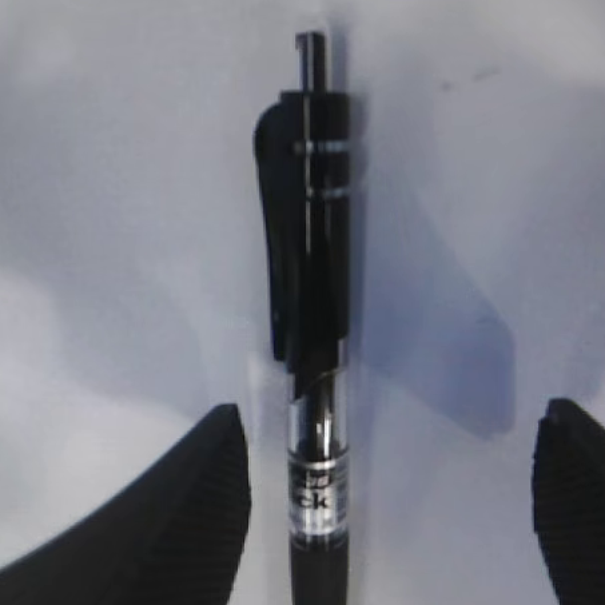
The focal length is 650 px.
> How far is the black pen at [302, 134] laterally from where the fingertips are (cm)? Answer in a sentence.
Compared with the fingertips, the black pen sits off to the side by 1.3 centimetres to the left.
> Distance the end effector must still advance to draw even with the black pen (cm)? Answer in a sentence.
The remaining forward travel before the fingers are even with the black pen is 0.7 centimetres.
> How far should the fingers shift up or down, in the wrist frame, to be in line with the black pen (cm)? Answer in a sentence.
From the hand camera's perspective, the black pen is offset from the gripper centerline by 5.1 centimetres up.
